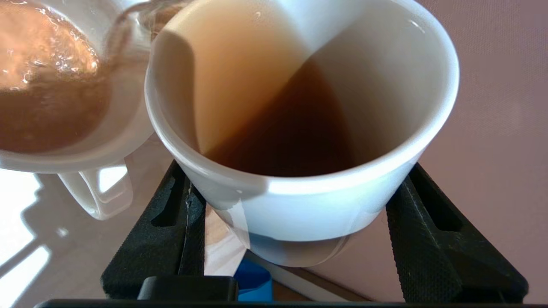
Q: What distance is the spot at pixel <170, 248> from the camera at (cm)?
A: 6.9 centimeters
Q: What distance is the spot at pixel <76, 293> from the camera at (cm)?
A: 18.4 centimeters
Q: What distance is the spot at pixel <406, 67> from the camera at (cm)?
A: 8.3 centimeters
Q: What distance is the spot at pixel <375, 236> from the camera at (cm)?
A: 40.9 centimeters
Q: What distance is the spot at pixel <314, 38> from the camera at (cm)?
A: 10.3 centimeters
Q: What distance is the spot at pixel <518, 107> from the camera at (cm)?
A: 23.3 centimeters
